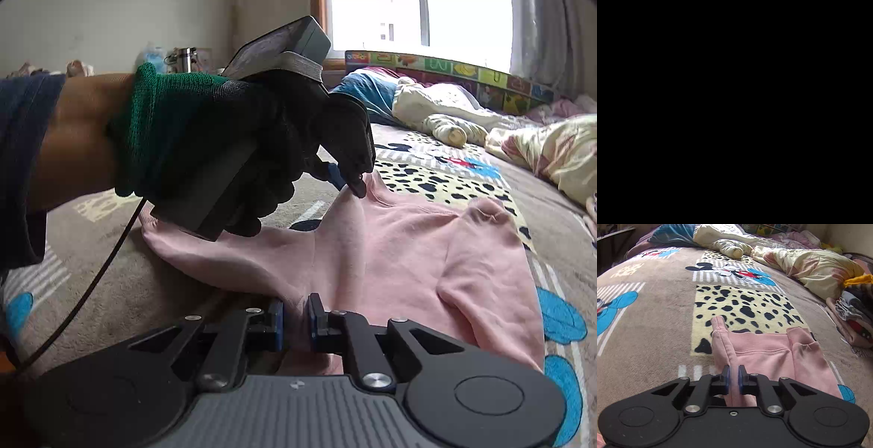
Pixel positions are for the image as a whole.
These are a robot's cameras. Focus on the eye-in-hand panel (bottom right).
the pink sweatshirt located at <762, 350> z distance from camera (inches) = 9
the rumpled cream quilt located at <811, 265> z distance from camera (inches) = 21
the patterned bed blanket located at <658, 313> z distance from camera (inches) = 11
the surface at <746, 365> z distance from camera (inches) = 8
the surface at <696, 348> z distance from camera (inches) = 9
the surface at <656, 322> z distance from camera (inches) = 10
